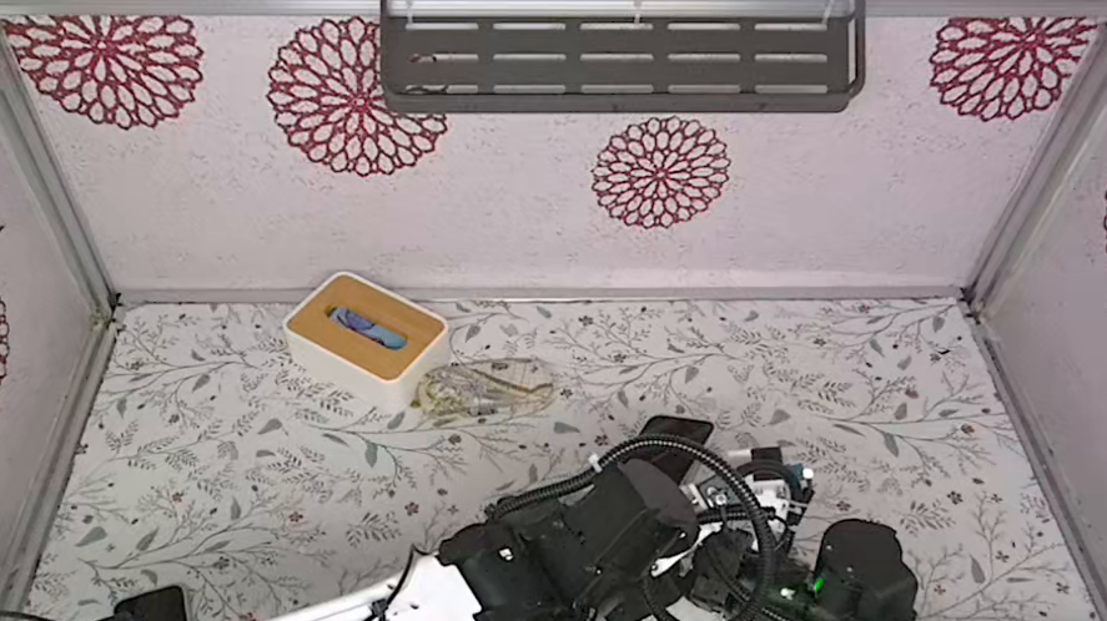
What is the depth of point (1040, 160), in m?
1.108
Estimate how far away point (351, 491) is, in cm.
104.2
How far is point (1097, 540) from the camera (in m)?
1.054
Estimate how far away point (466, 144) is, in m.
1.107
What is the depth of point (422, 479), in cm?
105.7
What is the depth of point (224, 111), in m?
1.057
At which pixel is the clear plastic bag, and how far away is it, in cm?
(463, 392), 110.0 cm
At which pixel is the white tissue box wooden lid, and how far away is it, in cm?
(375, 347), 110.6 cm
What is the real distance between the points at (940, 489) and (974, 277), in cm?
36.5
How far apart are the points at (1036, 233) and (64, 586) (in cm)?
121.1
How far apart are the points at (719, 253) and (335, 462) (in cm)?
58.2
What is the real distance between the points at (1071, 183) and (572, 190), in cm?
59.0
